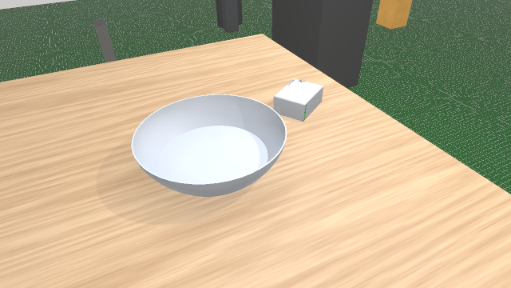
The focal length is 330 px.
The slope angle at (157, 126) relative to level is 62 deg.
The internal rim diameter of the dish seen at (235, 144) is 13.2 centimeters.
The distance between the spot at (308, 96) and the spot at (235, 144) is 10.4 centimeters.
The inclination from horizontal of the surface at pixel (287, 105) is 89 deg.
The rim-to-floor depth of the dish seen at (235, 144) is 2.8 centimeters.
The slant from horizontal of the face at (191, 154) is 0 deg.
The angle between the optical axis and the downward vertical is 53 deg.
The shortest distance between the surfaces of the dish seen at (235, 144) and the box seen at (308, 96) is 4.0 centimeters.
